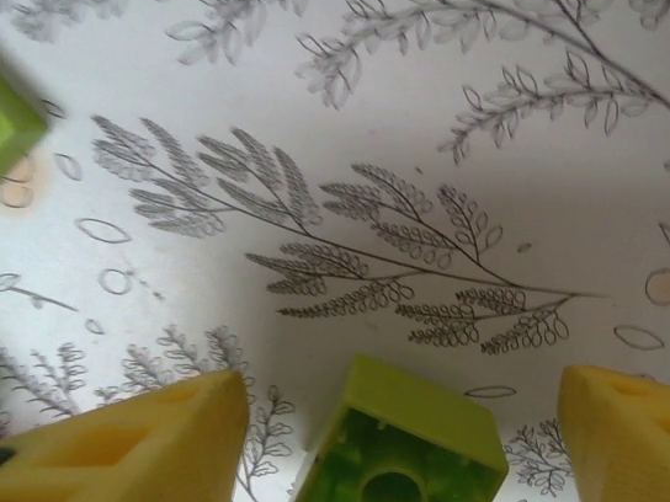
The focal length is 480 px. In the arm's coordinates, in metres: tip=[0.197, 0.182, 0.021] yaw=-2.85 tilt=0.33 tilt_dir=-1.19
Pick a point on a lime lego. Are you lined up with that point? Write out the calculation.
Lime lego: at (400, 454)
Where the gripper would land: (403, 390)
Offset right in the picture: about -0.001 m
Offset up in the picture: about -0.009 m
Picture right, in the arm's axes = (cos(yaw), sin(yaw)) = (cos(-2.85), sin(-2.85)) = (-0.958, -0.287)
Picture up, in the arm's axes = (-sin(yaw), cos(yaw)) = (0.287, -0.958)
Move = offset right * picture right + offset up * picture up = -0.001 * (-0.958, -0.287) + (-0.009) * (0.287, -0.958) = (-0.002, 0.009) m
Target = tip + move = (0.197, 0.182) + (-0.002, 0.009) = (0.195, 0.191) m
Distance to move = sqrt((-0.002)^2 + 0.009^2) = 0.009 m
Lined up (within 0.02 m)? 0.009 < 0.02, so yes
